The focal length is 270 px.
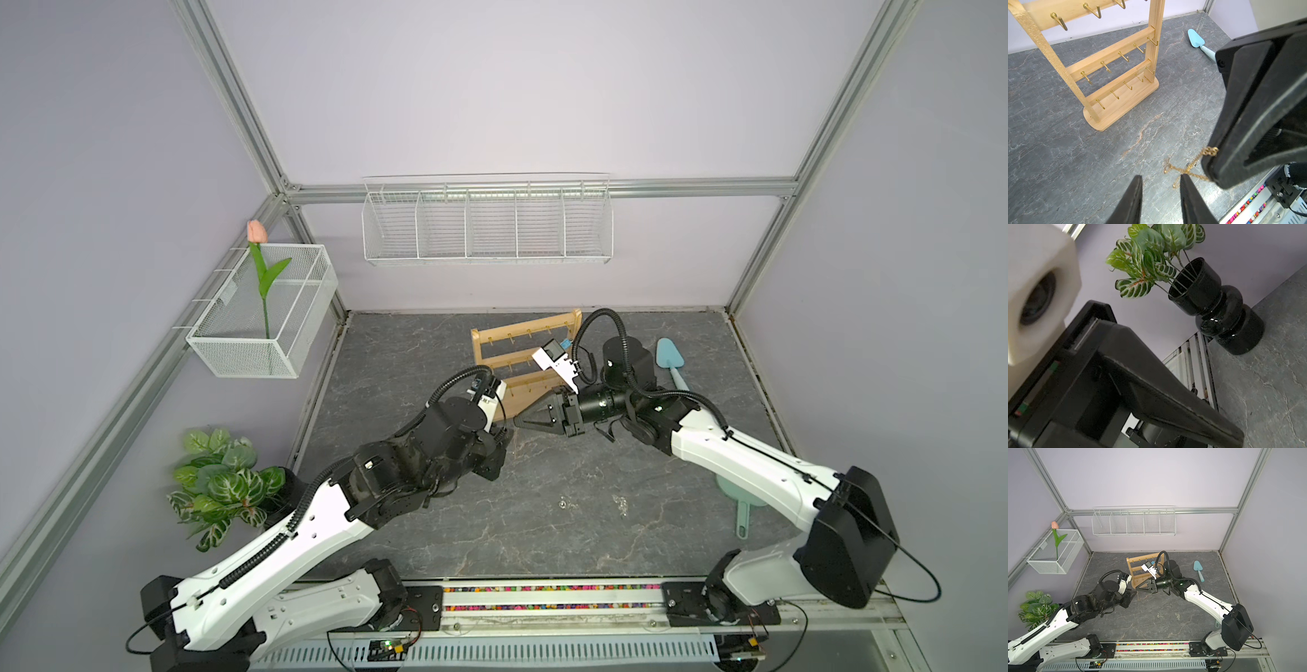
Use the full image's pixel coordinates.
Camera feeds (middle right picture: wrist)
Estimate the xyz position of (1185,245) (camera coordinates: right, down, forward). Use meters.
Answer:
(0.050, -0.151, 0.503)

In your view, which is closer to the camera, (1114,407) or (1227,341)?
(1114,407)

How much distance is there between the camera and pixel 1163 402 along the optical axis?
13.9 centimetres

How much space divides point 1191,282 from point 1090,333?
0.40 m

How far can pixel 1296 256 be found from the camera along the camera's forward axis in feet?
1.96

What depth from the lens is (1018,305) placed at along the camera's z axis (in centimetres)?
7.1

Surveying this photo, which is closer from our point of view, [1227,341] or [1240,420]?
[1240,420]

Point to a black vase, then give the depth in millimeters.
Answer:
(1220, 311), 508 millimeters

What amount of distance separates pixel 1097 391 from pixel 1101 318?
0.04 meters

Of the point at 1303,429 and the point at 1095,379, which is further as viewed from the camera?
the point at 1303,429

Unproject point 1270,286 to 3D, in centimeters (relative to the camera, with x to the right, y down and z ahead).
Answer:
(25.3, -10.4, 63.5)

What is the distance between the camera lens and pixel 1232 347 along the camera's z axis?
548 mm

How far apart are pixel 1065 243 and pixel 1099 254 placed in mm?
547

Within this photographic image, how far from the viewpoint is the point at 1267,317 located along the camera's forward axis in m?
0.56

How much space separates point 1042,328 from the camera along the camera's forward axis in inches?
3.52

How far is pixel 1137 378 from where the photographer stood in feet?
0.44

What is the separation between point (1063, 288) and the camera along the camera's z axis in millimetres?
90
